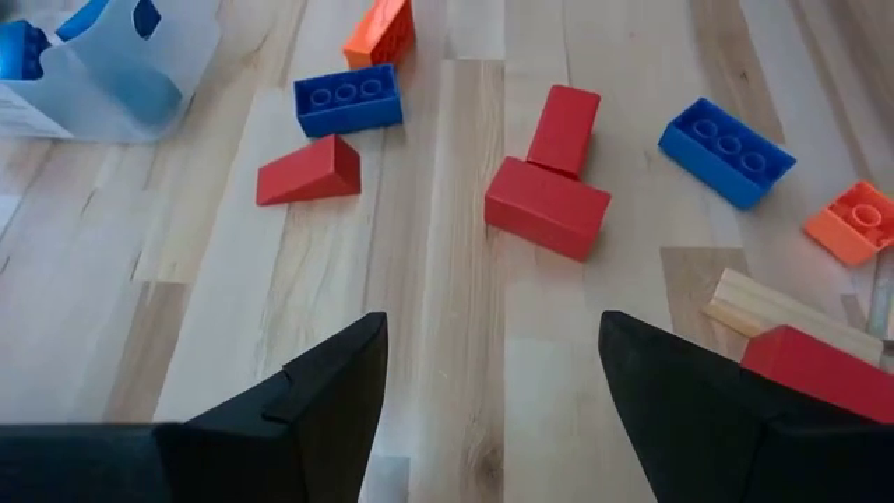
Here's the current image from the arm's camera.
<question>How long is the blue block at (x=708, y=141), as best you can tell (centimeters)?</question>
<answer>6</answer>
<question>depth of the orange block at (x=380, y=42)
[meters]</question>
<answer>0.29</answer>
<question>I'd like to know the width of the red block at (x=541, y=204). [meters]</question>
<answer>0.04</answer>
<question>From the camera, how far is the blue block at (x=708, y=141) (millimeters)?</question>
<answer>260</answer>
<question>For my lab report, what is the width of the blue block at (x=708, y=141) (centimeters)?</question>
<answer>4</answer>
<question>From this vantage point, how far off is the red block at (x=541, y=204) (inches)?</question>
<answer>9</answer>
